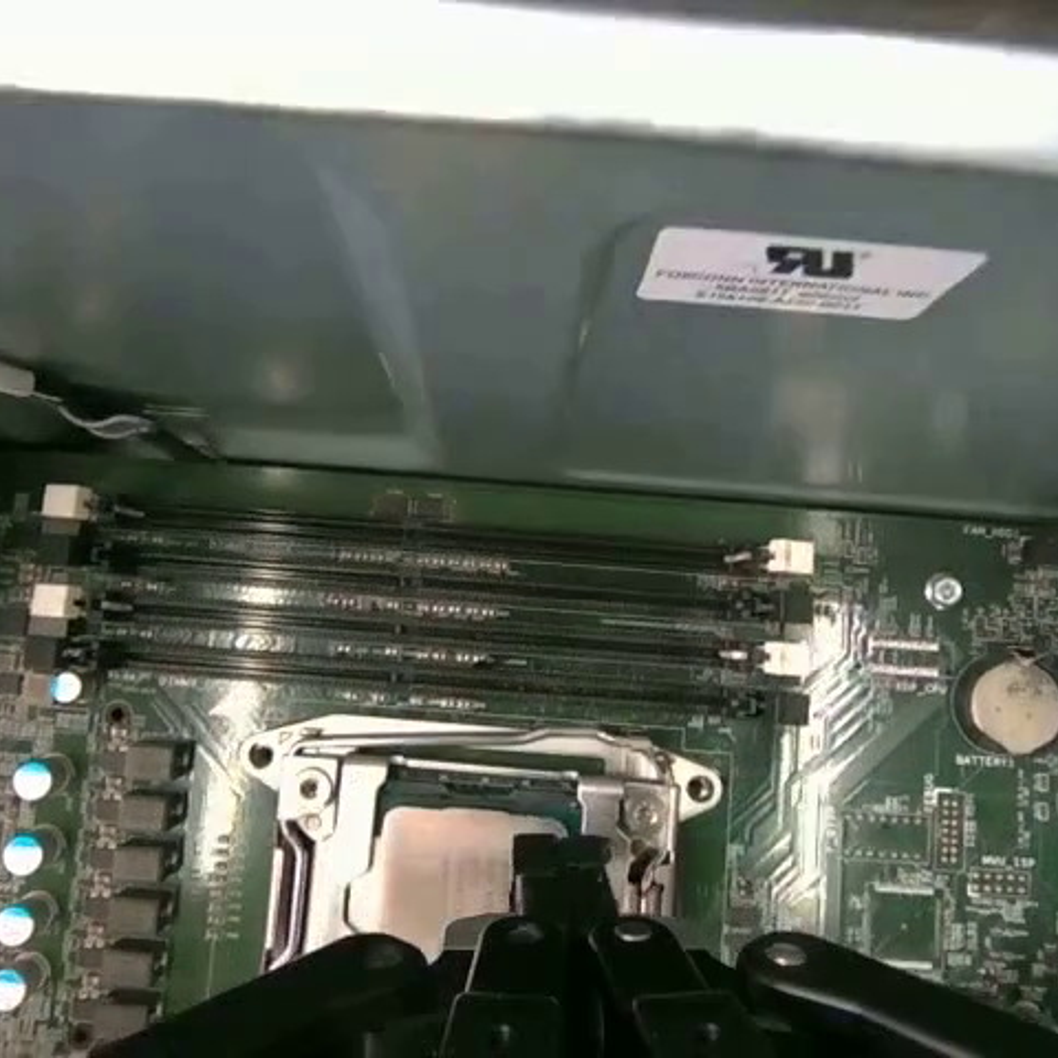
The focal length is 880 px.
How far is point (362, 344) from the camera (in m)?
0.122
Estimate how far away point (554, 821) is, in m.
0.178
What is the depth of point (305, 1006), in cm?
9.7
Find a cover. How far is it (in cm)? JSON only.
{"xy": [309, 807], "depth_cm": 18.1}
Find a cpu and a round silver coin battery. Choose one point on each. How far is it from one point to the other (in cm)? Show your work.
Cpu: at (446, 860), depth ≈ 17.7 cm
Round silver coin battery: at (1015, 702), depth ≈ 18.4 cm
Gap in the image plane ≈ 12.4 cm
Depth gap = 18.4 - 17.7 = 0.7 cm
Total distance = sqrt(gap in the image plane^2 + depth gap^2) = sqrt(12.4^2 + 0.7^2) = 12.4 cm
